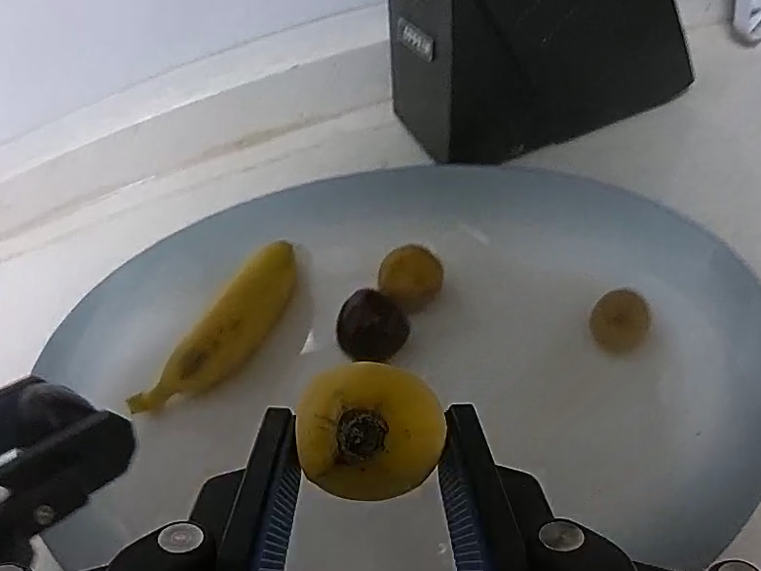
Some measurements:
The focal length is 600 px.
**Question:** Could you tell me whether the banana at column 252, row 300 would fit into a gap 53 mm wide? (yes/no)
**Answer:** Yes

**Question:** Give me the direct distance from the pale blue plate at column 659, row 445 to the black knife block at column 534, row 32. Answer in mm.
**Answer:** 191 mm

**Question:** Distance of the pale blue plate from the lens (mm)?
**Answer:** 182 mm

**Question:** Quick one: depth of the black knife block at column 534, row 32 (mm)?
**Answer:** 263 mm

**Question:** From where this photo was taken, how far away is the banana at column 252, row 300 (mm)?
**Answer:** 245 mm

